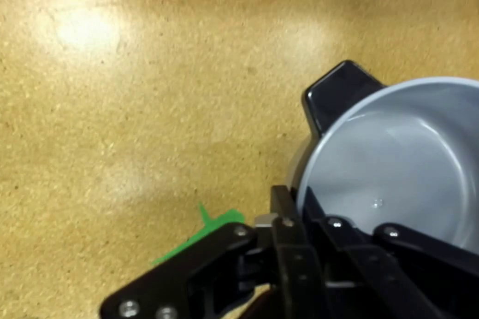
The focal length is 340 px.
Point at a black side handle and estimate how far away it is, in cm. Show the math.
Pixel: (346, 84)
Edges: (307, 118), (365, 72)
Size in the image = sqrt((365 - 307)**2 + (118 - 72)**2) = 74 px
True size ~ 3.6 cm
Depth = focal length * true size / size in the image = 340 * 3.6 / 74 = 16.5 cm
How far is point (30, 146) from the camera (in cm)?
24.6
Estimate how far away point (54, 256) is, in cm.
24.2
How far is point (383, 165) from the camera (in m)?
0.191
